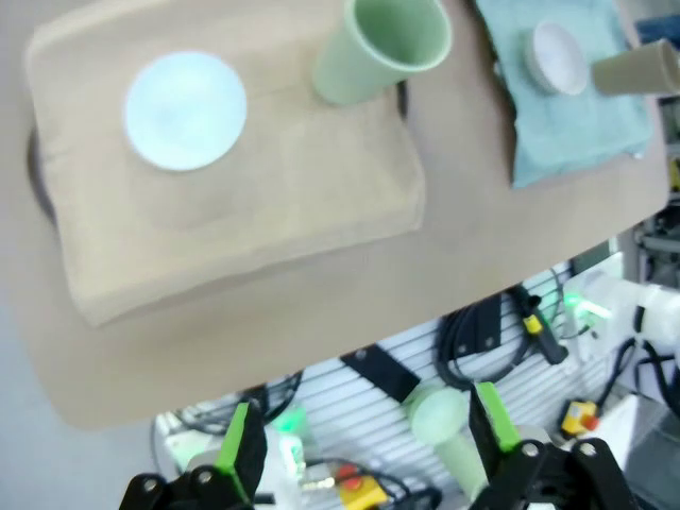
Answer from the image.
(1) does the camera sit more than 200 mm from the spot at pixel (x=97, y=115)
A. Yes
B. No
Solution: A.
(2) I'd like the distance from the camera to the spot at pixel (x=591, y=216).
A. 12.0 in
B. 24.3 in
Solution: B.
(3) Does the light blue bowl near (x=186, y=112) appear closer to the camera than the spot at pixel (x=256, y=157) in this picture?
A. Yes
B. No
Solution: A.
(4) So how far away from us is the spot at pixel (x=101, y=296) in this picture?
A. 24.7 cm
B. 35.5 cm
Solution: B.
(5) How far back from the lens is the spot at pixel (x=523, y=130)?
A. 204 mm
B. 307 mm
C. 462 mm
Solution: C.
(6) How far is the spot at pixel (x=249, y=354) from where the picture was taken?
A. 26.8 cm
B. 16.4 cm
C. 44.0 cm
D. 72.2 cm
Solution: C.
